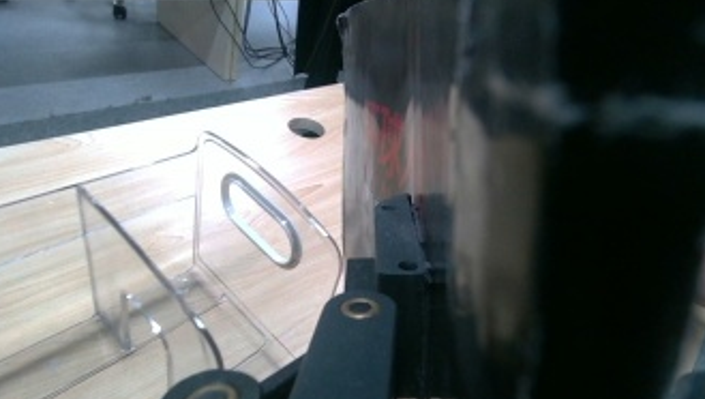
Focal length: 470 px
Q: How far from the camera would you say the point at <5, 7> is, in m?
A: Around 1.902 meters.
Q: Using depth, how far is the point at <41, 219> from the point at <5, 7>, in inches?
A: Somewhere around 84.4 inches.
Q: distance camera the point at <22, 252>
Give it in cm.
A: Maybe 28.3 centimeters.
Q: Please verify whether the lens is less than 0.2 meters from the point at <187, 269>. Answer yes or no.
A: No
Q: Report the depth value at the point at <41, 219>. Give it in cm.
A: I'd say 28.2 centimeters.
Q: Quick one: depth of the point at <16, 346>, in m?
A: Around 0.320 meters.
